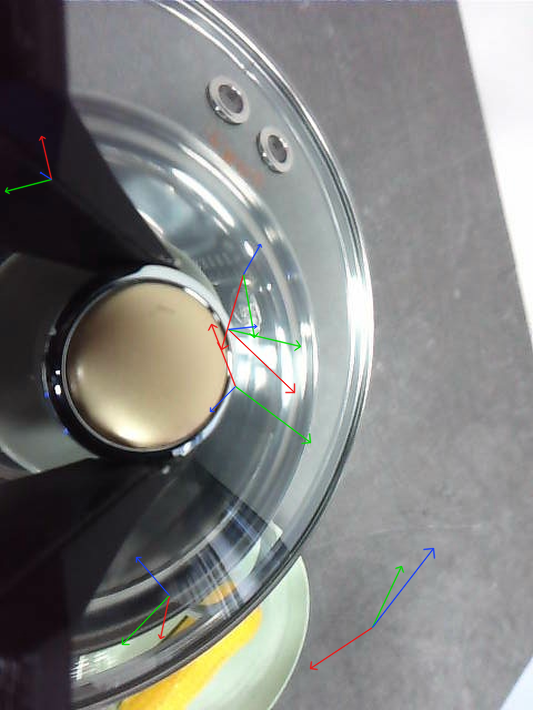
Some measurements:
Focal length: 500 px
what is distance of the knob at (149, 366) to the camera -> 112 millimetres
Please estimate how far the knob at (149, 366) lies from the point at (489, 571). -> 736 millimetres
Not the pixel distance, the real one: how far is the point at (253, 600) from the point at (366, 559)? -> 410 millimetres
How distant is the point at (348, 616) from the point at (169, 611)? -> 435 millimetres
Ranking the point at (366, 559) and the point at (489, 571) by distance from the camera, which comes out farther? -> the point at (489, 571)
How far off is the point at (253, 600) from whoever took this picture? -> 175 millimetres
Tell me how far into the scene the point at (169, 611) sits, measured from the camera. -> 160 millimetres
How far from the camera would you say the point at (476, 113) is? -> 606 millimetres
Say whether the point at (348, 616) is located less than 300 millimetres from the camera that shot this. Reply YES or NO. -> NO
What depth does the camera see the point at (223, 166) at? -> 172 millimetres
